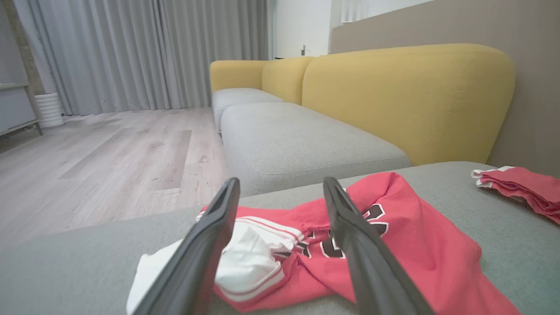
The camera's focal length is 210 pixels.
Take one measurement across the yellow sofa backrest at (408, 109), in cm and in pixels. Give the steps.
Actual size ≈ 42.7 cm
Edge pixels: (406, 47), (410, 159)
Apparent size = sqrt((410 - 406)^2 + (159 - 47)^2) = 112 px
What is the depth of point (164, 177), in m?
1.238
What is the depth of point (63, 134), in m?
1.981
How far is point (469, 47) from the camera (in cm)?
62.2
